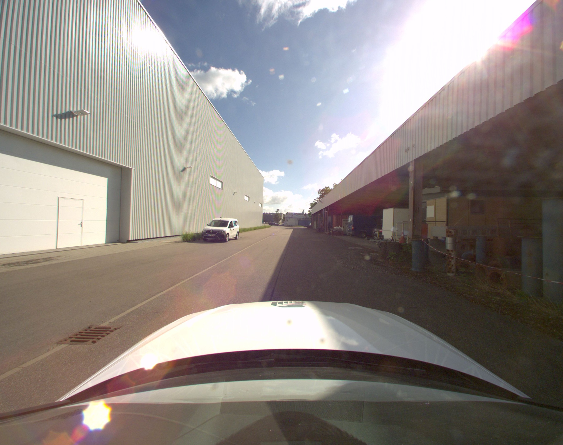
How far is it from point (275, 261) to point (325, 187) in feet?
213

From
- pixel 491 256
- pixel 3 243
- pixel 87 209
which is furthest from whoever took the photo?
pixel 87 209

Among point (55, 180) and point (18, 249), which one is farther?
point (55, 180)

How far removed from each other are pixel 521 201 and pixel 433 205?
3.12 meters

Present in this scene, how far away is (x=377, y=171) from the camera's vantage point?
11.6 metres

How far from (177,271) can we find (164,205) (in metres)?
11.0

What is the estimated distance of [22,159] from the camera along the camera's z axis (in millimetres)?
8070

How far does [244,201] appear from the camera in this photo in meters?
39.6

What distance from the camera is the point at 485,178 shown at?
1466 centimetres

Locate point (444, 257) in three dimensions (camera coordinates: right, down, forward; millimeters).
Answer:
(4781, 1085, 6346)

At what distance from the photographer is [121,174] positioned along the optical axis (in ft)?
41.1

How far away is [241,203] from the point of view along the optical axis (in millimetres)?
37651

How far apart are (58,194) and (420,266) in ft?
48.2

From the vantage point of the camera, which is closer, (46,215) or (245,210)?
(46,215)

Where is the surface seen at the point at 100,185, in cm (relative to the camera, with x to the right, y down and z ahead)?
(-991, -191, 1127)

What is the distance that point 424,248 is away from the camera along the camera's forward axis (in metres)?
7.73

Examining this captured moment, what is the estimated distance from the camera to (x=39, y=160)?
8624 millimetres

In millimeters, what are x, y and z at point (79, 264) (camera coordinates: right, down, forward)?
(-6701, 1399, 6854)

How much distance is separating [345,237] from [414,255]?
14.9 meters

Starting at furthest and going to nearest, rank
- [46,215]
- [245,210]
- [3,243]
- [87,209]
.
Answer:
1. [245,210]
2. [87,209]
3. [46,215]
4. [3,243]

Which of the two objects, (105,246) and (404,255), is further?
(105,246)

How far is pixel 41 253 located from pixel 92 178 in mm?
4238

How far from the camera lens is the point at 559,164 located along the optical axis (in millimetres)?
11150
